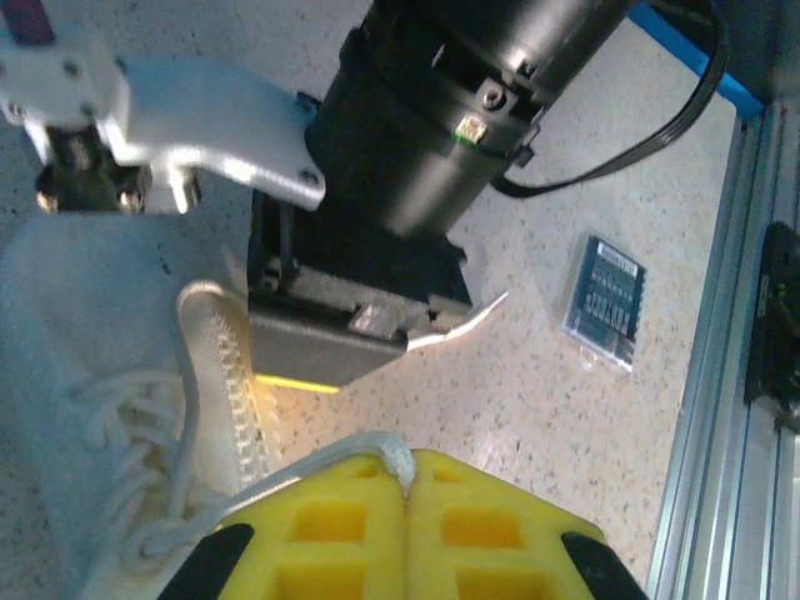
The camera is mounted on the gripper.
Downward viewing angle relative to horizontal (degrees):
58
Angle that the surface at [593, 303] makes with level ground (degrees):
5
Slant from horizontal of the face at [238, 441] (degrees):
30
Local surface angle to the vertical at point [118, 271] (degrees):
78
